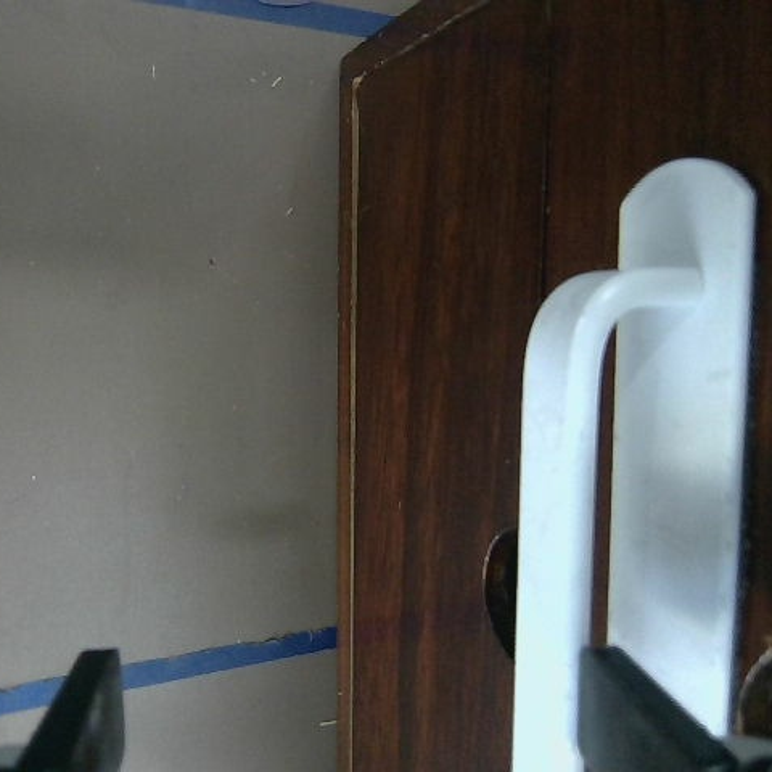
* **gap fingertips the handle at (687,217):** 11.3 centimeters
